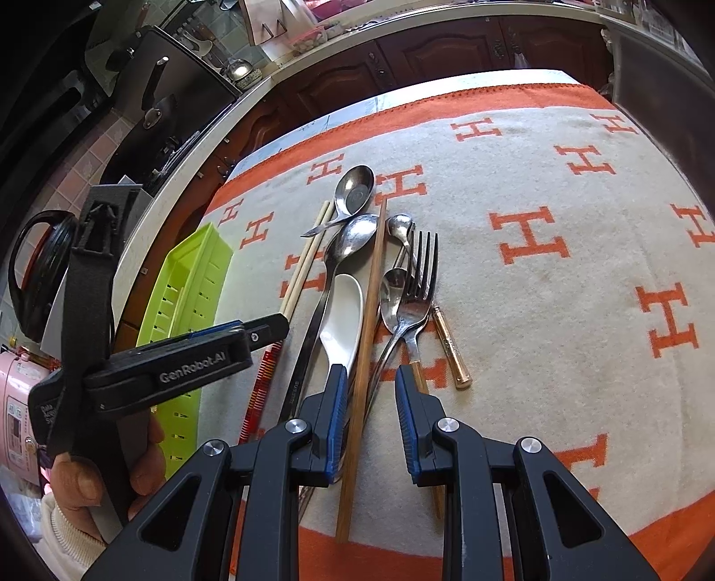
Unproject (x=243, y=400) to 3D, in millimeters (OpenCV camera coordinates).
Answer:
(-102, 75, 196)

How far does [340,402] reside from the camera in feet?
0.313

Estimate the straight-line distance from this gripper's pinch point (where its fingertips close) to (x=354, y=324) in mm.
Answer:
52

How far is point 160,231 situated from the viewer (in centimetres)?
37.7

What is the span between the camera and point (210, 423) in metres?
0.201

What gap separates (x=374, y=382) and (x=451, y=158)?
0.203 meters

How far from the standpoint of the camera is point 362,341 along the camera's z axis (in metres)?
0.160

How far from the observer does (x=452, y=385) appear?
5.50 inches

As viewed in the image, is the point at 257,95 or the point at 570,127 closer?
the point at 570,127

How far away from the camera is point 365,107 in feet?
1.169

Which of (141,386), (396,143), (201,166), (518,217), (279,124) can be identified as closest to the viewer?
(141,386)

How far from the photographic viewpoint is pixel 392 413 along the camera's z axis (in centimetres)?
14.6

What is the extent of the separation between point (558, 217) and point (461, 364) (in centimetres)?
12.5

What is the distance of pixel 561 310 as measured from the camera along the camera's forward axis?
12.9cm

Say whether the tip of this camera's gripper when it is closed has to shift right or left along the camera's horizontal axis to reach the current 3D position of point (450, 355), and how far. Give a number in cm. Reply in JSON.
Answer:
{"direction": "right", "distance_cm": 4.2}

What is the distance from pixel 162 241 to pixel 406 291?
1.541ft

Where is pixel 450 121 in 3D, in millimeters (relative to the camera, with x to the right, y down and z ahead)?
(89, -207, 245)

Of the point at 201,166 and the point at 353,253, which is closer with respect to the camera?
the point at 353,253

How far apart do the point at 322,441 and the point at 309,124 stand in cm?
52.6

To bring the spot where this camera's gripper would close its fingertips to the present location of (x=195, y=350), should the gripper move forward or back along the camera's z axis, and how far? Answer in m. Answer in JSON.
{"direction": "back", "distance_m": 0.029}

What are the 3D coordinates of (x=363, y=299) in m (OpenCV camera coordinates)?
(-0.004, -0.005, 0.179)

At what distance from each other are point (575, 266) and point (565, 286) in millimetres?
17

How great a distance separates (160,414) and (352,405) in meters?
0.176

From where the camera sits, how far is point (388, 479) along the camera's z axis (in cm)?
12.9

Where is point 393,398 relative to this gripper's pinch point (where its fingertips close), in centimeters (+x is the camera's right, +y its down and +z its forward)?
(1.2, 1.5, 2.0)

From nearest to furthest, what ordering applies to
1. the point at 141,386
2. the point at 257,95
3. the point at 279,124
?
1. the point at 141,386
2. the point at 257,95
3. the point at 279,124

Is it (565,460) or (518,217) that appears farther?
(518,217)
